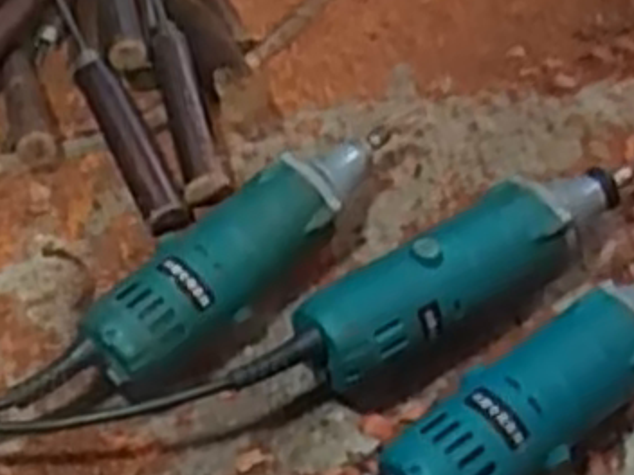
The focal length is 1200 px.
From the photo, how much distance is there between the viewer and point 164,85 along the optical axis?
27.86 inches

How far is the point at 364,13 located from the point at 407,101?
0.239 feet

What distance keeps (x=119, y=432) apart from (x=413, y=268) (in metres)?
0.170

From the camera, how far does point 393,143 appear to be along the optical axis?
0.714 metres

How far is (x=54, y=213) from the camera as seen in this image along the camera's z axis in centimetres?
68.2

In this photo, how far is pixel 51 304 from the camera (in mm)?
651

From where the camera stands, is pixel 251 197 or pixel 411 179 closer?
pixel 251 197

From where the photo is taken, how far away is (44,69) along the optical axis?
75.7 cm

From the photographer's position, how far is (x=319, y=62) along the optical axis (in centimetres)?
74.6

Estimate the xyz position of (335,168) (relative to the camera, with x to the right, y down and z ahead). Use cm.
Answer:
(1.0, -3.8, 65.9)

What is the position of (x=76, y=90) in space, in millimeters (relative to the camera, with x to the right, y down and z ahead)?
(-148, -90, 729)

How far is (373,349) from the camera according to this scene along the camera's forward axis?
22.92 inches

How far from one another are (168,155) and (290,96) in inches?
3.33

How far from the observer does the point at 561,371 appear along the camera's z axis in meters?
0.578

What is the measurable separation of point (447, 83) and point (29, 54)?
26.3cm

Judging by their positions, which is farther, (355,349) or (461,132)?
(461,132)

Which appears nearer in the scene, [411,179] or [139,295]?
[139,295]

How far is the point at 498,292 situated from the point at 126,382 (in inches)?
7.57

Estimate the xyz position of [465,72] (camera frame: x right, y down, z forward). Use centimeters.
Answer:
(9.1, -10.1, 74.8)

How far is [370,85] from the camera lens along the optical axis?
29.25 inches

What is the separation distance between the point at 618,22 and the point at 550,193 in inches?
7.25
